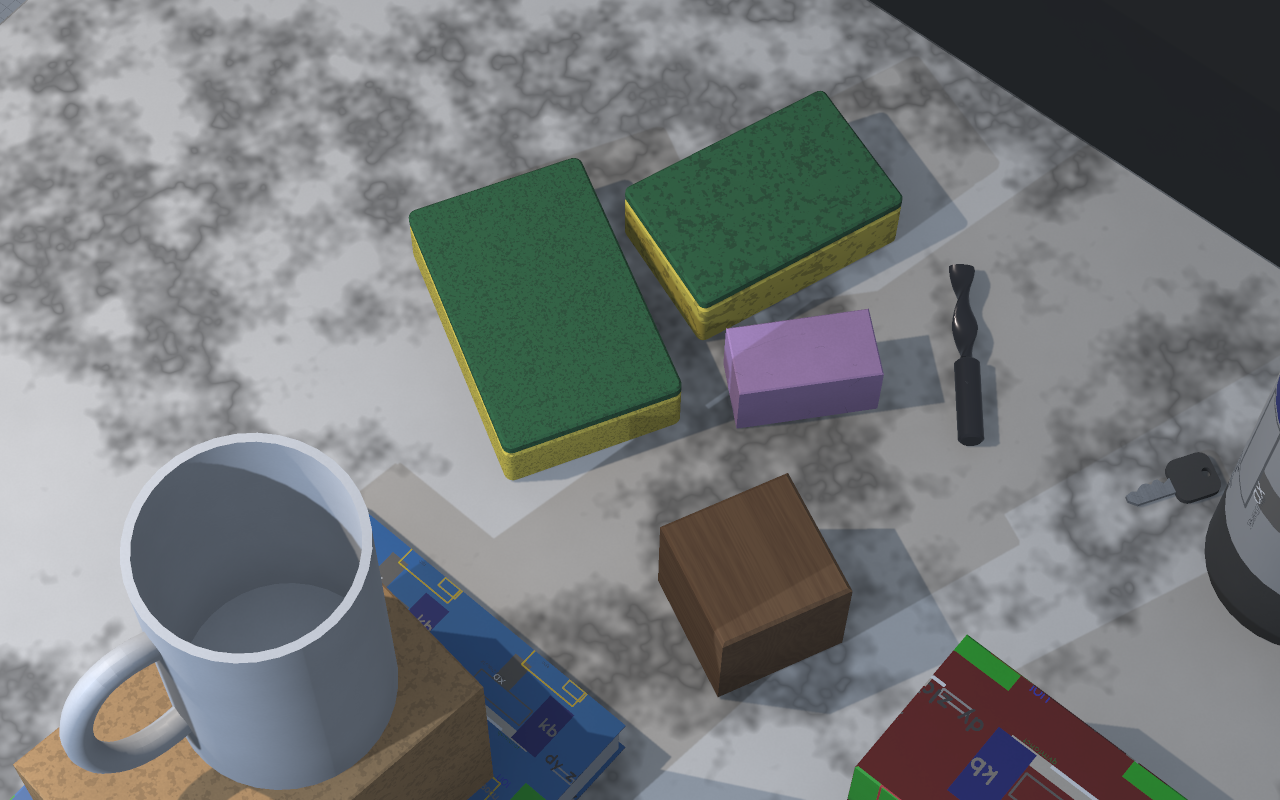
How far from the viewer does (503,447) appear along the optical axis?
1042mm

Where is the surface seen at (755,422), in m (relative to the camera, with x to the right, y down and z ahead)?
(0.045, 0.009, 1.076)

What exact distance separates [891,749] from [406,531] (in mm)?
221

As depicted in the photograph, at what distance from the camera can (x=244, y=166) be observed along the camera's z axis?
1131 millimetres

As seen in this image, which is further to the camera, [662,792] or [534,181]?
[534,181]

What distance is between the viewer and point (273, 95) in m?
1.15

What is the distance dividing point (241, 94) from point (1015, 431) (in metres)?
0.35

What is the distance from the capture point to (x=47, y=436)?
42.29 inches

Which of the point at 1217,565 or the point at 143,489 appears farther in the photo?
the point at 1217,565

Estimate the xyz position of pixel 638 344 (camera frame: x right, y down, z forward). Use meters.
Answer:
(-0.001, -0.021, 1.060)

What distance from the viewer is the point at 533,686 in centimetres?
100.3

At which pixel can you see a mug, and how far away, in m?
(249,586), 0.914 m

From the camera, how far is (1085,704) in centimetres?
102.8

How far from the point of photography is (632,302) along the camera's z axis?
106.8 centimetres

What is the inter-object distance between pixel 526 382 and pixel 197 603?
200mm

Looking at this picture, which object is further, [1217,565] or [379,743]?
[1217,565]

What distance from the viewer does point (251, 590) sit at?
91.7 centimetres

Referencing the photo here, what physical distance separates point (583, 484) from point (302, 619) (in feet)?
0.60
